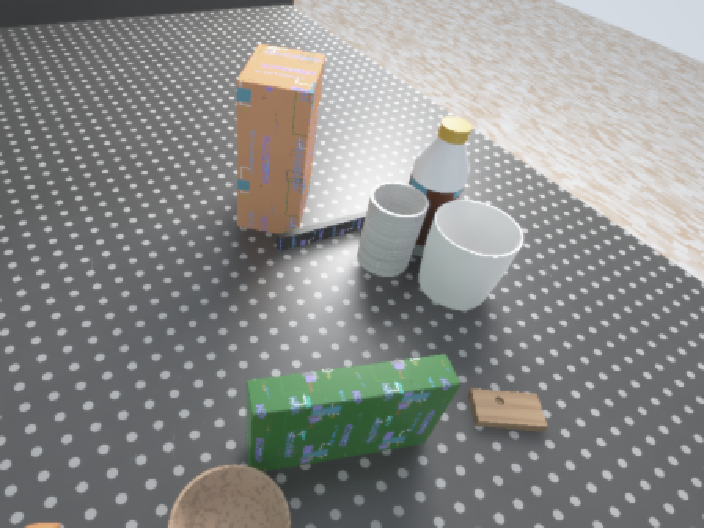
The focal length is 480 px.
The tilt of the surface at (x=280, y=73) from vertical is 90°.
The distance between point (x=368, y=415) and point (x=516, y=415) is 15.9 cm.
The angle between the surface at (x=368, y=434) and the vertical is 0°.
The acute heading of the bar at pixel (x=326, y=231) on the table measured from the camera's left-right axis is 32°.
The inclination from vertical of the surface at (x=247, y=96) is 0°.
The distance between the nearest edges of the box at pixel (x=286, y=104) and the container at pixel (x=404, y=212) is 7.1 cm.
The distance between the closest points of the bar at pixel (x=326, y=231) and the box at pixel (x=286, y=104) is 0.6 cm.
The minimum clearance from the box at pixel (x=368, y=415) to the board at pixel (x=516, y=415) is 5.0 cm.
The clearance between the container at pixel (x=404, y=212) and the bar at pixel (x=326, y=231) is 2.4 cm.
